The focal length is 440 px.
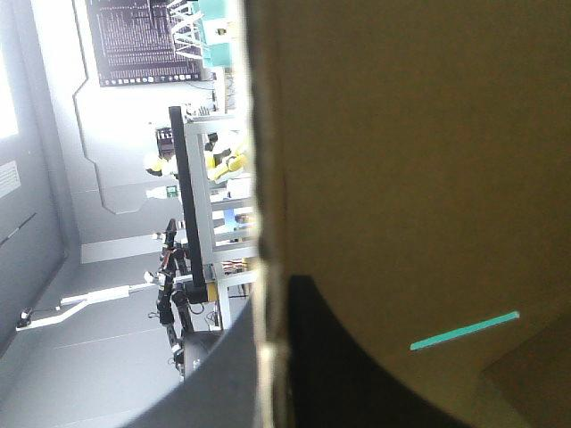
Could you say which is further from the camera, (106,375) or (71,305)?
(106,375)

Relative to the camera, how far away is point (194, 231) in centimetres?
179.7

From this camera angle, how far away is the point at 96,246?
470.1 cm

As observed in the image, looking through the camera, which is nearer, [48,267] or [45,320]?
[45,320]

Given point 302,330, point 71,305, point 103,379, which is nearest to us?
point 302,330

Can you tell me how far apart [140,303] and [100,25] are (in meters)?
2.637

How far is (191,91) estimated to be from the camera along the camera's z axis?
14.545 feet

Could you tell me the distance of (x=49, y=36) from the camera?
4116 mm

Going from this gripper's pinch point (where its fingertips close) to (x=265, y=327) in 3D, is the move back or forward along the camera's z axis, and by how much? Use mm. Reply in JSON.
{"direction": "back", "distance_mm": 31}

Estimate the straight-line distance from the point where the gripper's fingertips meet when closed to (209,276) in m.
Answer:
1.782

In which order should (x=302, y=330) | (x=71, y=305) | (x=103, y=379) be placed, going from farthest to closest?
(x=103, y=379)
(x=71, y=305)
(x=302, y=330)

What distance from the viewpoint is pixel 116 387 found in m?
3.381

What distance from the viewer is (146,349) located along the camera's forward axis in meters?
3.695

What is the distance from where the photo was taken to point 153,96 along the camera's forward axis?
4.397m

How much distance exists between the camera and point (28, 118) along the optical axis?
162.55 inches

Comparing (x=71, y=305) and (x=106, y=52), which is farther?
(x=106, y=52)

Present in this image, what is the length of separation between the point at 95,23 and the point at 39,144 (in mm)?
1267

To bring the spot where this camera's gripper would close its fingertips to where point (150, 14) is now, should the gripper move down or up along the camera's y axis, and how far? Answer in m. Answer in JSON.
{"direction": "up", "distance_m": 1.706}

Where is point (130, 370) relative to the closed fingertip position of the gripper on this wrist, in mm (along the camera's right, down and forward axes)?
(-1197, 1384, 3402)

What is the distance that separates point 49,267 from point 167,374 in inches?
71.32

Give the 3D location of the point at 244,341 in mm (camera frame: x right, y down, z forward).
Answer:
(-7, 28, 83)

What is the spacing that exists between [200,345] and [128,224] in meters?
3.152

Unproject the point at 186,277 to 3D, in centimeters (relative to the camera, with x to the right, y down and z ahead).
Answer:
(-39.1, 35.1, 180.6)

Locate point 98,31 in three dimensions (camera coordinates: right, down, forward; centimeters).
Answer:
(-171.3, -150.3, 416.5)

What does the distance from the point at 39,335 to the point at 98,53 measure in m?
2.613

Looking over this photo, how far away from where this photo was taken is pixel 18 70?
4009 mm

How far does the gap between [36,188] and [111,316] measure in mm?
1416
